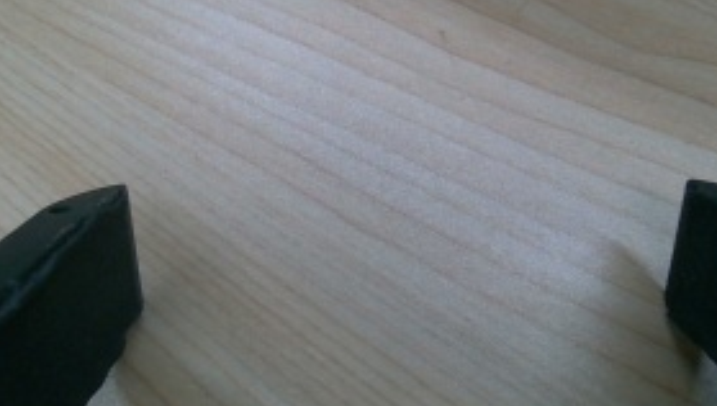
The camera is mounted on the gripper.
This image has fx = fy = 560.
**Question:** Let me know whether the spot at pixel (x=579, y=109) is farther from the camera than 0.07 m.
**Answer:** Yes

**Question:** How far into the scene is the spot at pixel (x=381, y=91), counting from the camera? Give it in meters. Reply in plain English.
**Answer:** 0.114 m, roughly.

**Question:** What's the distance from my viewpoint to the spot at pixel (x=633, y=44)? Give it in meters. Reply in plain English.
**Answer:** I'd say 0.120 m.

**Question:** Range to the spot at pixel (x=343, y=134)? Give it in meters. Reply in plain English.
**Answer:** The camera is 0.110 m from the spot at pixel (x=343, y=134).

